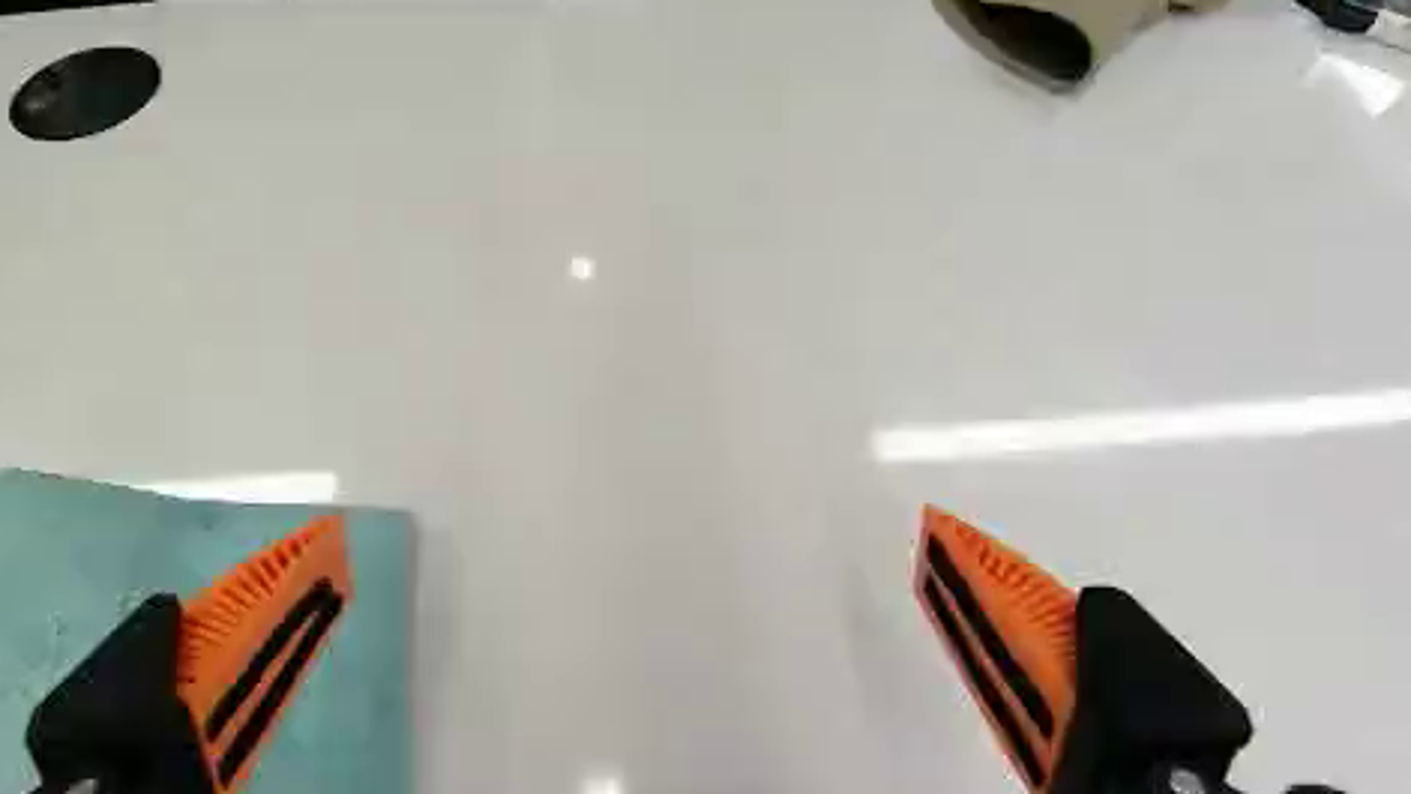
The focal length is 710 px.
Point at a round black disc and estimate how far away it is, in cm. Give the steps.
Position in the image: (88, 91)
Endpoints: (18, 127), (152, 60)
Size in pixels = √((152 − 18)² + (127 − 60)²) = 150 px
Actual size ≈ 8.7 cm
Distance = focal length × actual size / size in pixels = 710 × 8.7 / 150 = 41.2 cm
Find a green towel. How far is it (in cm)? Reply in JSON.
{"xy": [34, 564], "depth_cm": 23.6}
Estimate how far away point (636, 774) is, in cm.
24.0
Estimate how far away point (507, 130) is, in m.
0.413
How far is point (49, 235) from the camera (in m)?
0.378
